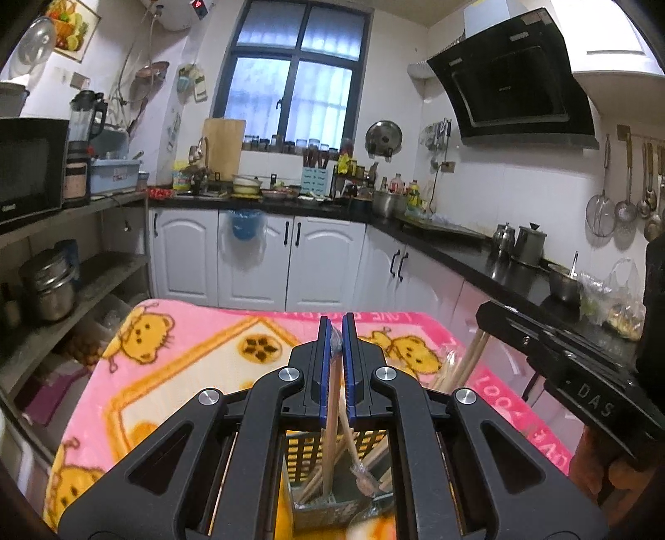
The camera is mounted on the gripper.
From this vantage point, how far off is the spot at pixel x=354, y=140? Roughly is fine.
6 feet
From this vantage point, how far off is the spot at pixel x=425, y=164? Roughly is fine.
6 feet
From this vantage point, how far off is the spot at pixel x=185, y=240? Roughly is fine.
4 feet
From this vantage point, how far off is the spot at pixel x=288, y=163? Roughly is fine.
6 feet
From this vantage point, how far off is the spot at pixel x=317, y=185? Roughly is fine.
6 feet
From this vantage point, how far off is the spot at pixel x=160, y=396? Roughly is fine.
1 foot
